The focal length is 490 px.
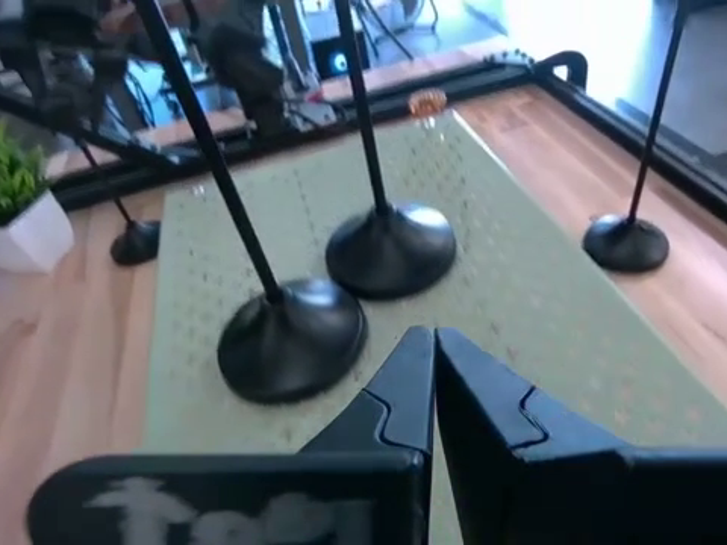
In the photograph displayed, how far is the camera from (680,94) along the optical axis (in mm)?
2213

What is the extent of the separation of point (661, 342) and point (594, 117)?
459mm

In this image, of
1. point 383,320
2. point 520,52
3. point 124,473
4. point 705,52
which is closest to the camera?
point 124,473

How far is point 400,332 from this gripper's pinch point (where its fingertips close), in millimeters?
117

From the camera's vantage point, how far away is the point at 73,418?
0.402 metres

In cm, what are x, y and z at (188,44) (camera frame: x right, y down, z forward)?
(-18.7, -24.6, 54.0)

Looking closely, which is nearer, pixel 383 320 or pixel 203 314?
pixel 383 320

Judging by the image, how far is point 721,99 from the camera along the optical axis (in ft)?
6.941

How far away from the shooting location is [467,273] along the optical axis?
0.243 m

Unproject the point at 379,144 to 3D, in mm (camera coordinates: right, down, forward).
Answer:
(12, -92, 354)

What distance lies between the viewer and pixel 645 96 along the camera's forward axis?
225.8 centimetres

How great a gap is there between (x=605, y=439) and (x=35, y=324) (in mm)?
558

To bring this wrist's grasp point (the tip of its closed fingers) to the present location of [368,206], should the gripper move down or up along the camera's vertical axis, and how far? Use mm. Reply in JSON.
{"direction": "up", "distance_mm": 58}

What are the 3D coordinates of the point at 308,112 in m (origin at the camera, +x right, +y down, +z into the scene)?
(-0.073, -0.214, 0.667)

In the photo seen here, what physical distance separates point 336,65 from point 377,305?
6.965 ft

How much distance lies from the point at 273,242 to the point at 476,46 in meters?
0.626

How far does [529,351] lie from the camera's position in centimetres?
20.4

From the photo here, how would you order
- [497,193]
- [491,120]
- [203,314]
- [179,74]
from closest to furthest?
1. [179,74]
2. [203,314]
3. [497,193]
4. [491,120]

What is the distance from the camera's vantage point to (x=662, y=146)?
490 mm

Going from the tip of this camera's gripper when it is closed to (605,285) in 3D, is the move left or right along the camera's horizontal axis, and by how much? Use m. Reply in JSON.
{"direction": "right", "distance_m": 0.094}

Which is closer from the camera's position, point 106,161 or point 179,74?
point 179,74

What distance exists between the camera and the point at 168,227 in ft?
1.062

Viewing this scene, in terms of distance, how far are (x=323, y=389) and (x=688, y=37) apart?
3.330 meters

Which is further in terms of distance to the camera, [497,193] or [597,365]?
[497,193]

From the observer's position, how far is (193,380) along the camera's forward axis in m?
0.229

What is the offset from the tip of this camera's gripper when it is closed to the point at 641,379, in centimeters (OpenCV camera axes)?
(9.0, 2.4, 7.6)

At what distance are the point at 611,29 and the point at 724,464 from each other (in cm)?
353.4
